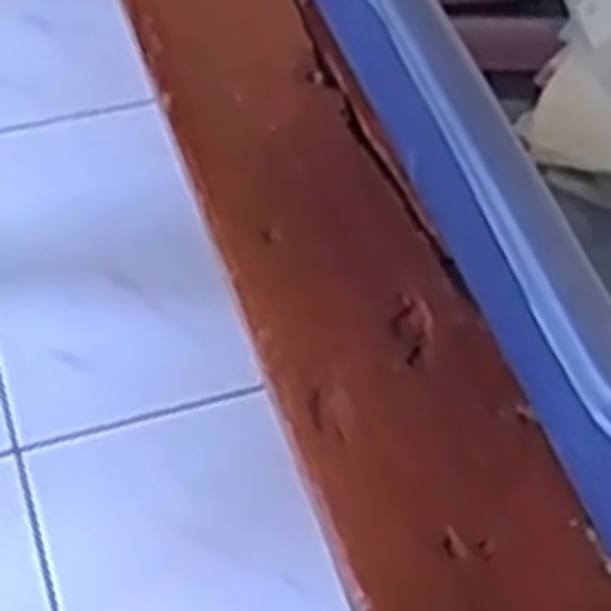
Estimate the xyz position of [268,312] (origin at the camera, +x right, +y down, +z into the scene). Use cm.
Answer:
(-1.6, 0.3, 62.8)

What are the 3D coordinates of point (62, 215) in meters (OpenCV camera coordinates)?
(-0.175, -0.065, 1.081)

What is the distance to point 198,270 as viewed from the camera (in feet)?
3.297

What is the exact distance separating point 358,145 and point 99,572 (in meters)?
0.326

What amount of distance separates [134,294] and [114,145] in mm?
159

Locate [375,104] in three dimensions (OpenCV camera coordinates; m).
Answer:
(0.033, -0.093, 0.680)

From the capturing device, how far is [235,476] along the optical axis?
88.4cm

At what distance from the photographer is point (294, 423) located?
585 millimetres

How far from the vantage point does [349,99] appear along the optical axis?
0.712m

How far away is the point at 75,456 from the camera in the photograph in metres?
0.933

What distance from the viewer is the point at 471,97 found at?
1.584ft

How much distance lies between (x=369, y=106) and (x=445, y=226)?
0.088 metres

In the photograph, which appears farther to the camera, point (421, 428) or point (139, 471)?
point (139, 471)

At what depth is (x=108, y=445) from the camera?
0.934 meters

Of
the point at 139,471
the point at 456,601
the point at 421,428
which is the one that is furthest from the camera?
the point at 139,471

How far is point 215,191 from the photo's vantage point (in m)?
0.686

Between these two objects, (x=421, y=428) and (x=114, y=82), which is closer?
(x=421, y=428)

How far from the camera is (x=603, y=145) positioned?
673 mm

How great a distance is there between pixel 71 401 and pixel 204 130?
0.297 m

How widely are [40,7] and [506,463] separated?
772mm

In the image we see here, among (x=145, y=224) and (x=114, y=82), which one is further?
(x=114, y=82)

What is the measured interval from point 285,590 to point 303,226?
0.263 meters

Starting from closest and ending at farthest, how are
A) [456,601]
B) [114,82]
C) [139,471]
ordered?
[456,601] < [139,471] < [114,82]
